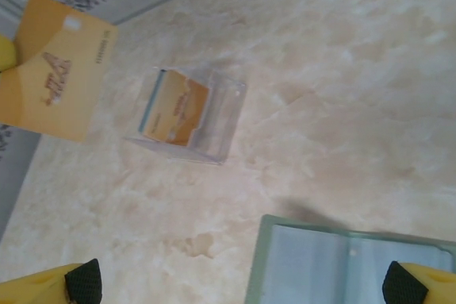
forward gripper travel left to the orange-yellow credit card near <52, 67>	5.5 inches
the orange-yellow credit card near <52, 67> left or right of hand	left
